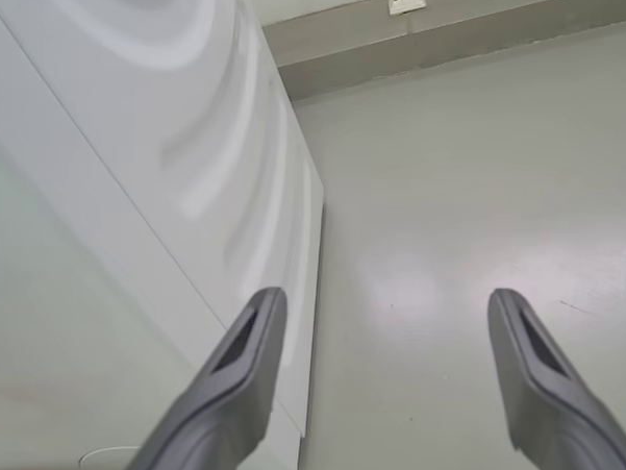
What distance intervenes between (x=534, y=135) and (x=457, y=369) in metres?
0.407

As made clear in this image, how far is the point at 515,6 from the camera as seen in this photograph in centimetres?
89.6

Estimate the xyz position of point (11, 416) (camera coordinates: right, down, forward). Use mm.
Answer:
(-206, 124, 374)

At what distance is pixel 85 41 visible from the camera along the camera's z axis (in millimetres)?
281

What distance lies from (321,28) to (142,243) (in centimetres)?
86.5

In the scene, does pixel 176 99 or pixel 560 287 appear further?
pixel 560 287

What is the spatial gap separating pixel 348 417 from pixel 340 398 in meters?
0.024

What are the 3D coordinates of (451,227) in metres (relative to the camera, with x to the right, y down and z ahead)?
(0.179, -0.010, 0.651)

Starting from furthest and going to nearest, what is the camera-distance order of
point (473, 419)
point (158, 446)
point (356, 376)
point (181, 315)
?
point (356, 376)
point (473, 419)
point (181, 315)
point (158, 446)

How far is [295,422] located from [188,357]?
0.600ft

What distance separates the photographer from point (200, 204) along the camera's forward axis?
1.229ft

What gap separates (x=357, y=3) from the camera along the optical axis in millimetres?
1057

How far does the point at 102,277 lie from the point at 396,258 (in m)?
0.428

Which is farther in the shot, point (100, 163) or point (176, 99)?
point (176, 99)

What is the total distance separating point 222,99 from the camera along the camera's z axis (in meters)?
0.445

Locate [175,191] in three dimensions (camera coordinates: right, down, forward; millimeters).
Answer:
(-89, -29, 344)

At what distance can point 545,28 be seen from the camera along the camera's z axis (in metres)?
0.915

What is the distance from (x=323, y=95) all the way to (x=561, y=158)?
507mm

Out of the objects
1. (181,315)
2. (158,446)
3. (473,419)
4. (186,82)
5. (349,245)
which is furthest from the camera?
(349,245)

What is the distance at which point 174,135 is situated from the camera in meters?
0.355

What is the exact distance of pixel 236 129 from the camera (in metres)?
0.466

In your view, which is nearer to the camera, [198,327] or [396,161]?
[198,327]

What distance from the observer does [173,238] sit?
33.4 centimetres
